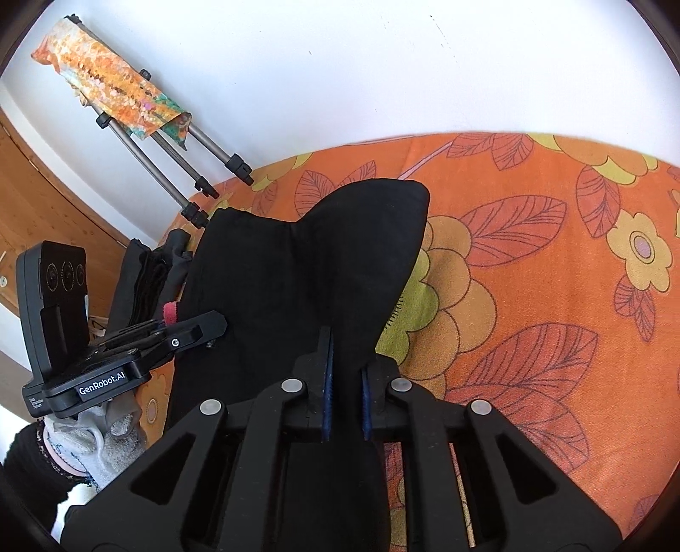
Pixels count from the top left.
How far back from the lens is the spot at pixel (500, 73)? (in mm) Roughly is fine.
It's 135 mm away.
Does the spot at pixel (328, 135) or the spot at pixel (212, 367) sit farther from the camera?
The spot at pixel (328, 135) is more distant.
From this vantage point, how far off is the spot at pixel (271, 246)? (in mm) Roughly is fine.
166 mm or so.
depth of the spot at pixel (419, 159)
(in mm) Roughly is fine.
Maybe 210 mm.
Distance, the spot at pixel (500, 73) to the spot at pixel (419, 159)? (in mm) Roughly is fine.
My estimate is 111 mm.
